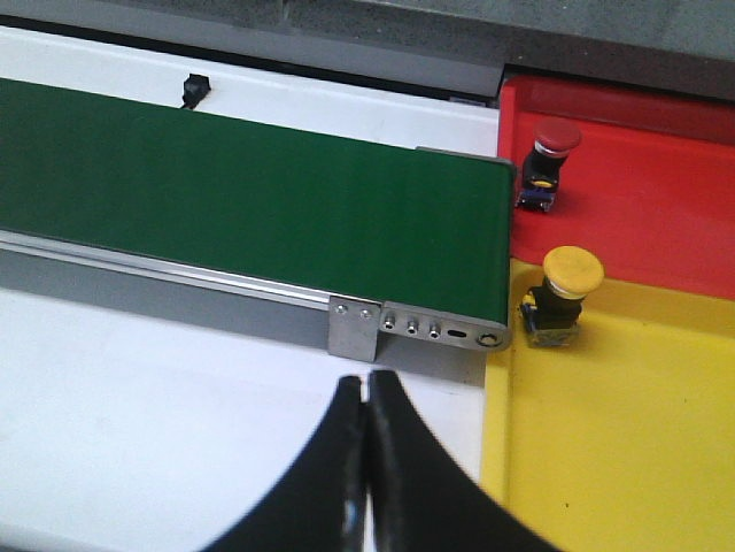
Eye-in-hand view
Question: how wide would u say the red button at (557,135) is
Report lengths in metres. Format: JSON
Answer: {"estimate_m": 0.036}

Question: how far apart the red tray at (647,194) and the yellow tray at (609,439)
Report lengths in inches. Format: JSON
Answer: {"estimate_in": 10.0}

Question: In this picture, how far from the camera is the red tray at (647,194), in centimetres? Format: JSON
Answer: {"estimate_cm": 52.2}

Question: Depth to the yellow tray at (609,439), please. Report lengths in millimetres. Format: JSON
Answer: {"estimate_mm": 369}

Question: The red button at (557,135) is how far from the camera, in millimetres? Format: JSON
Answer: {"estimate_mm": 448}

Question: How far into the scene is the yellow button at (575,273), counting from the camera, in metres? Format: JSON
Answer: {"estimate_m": 0.361}

